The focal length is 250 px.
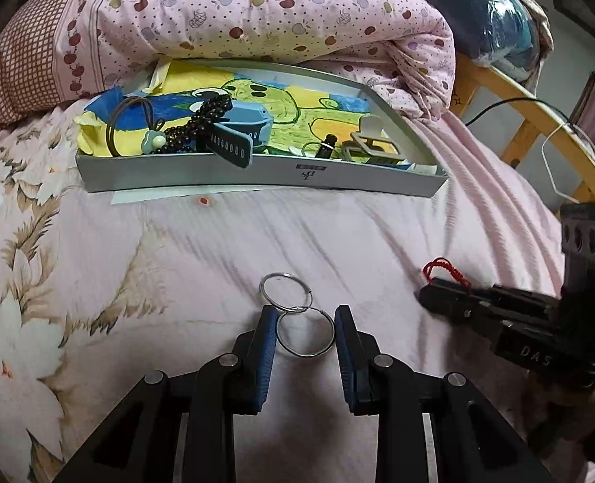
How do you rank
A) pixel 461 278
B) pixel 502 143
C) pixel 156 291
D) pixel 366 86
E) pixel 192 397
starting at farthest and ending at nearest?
pixel 502 143, pixel 366 86, pixel 461 278, pixel 156 291, pixel 192 397

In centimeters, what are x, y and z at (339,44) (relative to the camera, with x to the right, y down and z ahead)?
(6.2, -30.2, 29.1)

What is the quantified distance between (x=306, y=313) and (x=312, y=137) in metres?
0.197

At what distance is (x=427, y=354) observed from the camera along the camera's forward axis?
0.131m

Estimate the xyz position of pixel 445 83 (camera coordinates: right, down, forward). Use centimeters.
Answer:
(28.9, -31.6, 35.5)

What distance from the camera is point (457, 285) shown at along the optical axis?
0.513 feet

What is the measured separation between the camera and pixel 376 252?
176mm

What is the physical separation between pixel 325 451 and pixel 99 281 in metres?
0.148

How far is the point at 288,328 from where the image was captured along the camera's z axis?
4.91 inches

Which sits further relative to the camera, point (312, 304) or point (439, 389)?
point (312, 304)

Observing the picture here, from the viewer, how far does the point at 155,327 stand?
0.104 meters

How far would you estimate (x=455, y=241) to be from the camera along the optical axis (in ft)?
0.689

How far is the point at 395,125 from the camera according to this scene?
309 millimetres

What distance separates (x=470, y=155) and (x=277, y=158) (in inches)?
14.05

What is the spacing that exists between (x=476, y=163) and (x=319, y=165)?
12.49 inches

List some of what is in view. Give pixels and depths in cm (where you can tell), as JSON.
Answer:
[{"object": "bed", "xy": [79, 268]}, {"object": "rolled quilt", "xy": [262, 16]}, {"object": "grey clip", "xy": [369, 144], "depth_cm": 22.2}, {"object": "tray", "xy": [262, 181], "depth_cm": 18.5}, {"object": "blue watch", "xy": [240, 137], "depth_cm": 11.9}]

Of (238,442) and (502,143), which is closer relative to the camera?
(238,442)

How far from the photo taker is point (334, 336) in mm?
128
